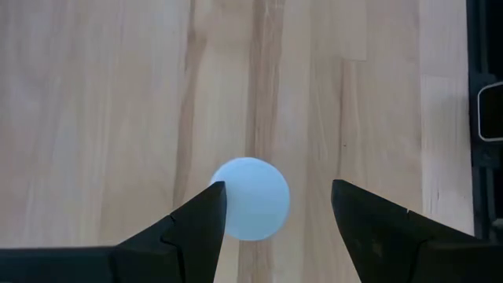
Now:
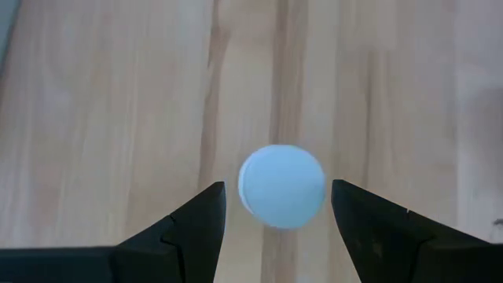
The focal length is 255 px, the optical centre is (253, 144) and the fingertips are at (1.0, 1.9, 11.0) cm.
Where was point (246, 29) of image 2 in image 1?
[223, 34]
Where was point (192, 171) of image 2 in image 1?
[168, 178]
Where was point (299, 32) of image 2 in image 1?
[274, 39]
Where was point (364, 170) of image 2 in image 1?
[337, 172]
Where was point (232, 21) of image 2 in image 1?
[209, 27]
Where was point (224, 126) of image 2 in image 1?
[200, 131]
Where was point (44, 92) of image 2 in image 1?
[11, 95]
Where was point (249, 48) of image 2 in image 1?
[226, 53]
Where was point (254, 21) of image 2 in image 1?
[230, 27]
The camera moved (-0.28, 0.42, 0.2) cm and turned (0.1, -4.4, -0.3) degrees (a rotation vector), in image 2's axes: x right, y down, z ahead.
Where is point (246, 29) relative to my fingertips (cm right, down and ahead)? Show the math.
In image 1: (223, 34)
Lens distortion: small
Corrected for the turn = (223, 34) rotated by (-0.1, 4.4, 0.3) degrees = (243, 35)
Shift in y = 35 − 29 = 6 px, too small to triangulate
Estimated depth ≈ 19.2 cm
Right of the camera = (x − centre x) × depth ÷ focal length = (246 − 253) × 19.2 ÷ 255 = -0.5 cm
Down from the camera = (y − centre y) × depth ÷ focal length = (29 − 144) × 19.2 ÷ 255 = -8.7 cm
Offset = (right, down, depth) − fingertips = (-0.5, -8.7, 19.2) − (1.0, 1.9, 11.0) = (-1.5, -10.6, 8.2) cm
Would closing now pinch that exact spot? no
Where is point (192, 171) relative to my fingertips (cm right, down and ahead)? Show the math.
In image 1: (168, 178)
Lens distortion: small
Corrected for the turn = (168, 178) rotated by (-0.1, 4.4, 0.3) degrees = (189, 177)
Shift in y = 177 − 171 = 6 px, too small to triangulate
Estimated depth ≈ 17.8 cm
Right of the camera = (x − centre x) × depth ÷ focal length = (192 − 253) × 17.8 ÷ 255 = -4.3 cm
Down from the camera = (y − centre y) × depth ÷ focal length = (171 − 144) × 17.8 ÷ 255 = 1.9 cm
Offset = (right, down, depth) − fingertips = (-4.3, 1.9, 17.8) − (1.0, 1.9, 11.0) = (-5.3, 0.0, 6.8) cm
Would closing now pinch that exact spot? no
